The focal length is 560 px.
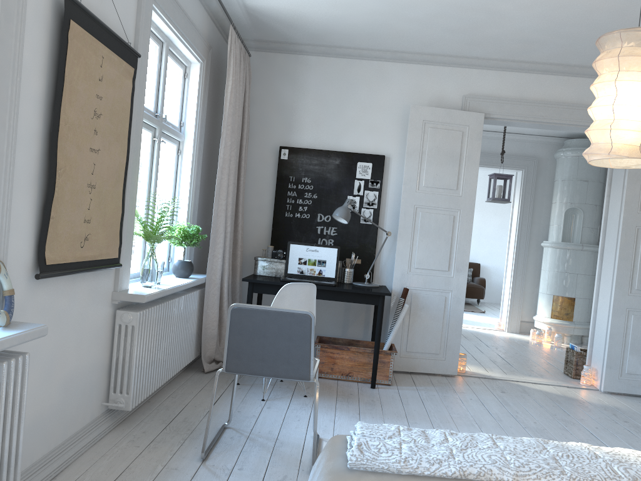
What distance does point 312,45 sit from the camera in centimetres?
491

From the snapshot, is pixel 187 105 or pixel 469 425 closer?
pixel 469 425

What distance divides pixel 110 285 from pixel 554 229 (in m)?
6.32

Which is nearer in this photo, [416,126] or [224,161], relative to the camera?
[224,161]

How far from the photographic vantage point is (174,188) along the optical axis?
4.15m

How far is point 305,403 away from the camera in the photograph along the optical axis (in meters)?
3.79

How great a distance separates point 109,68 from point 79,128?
40 centimetres

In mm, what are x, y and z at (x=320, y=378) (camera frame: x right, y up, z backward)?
(3, -1031, -4477)

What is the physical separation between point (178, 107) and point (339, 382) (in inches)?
96.3

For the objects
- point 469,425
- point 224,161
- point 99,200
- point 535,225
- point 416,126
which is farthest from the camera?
point 535,225

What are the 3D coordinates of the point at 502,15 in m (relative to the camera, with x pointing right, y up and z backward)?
(1.29, 1.66, -3.92)

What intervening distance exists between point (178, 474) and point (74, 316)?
0.88 meters

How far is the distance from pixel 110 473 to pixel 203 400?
3.78 feet

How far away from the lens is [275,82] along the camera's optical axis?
5.03 m

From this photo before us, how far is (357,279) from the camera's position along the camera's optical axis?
16.3 feet

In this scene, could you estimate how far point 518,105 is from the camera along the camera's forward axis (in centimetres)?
489

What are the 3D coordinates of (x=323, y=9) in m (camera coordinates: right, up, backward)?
(0.03, 1.79, -4.12)

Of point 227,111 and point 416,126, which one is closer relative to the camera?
point 227,111

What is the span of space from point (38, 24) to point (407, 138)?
3.28 meters

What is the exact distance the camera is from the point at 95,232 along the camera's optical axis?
264cm

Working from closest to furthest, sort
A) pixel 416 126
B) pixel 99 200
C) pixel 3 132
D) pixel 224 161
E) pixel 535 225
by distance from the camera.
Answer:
1. pixel 3 132
2. pixel 99 200
3. pixel 224 161
4. pixel 416 126
5. pixel 535 225

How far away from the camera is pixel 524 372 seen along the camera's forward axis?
5406 millimetres

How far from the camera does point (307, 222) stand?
4992 mm
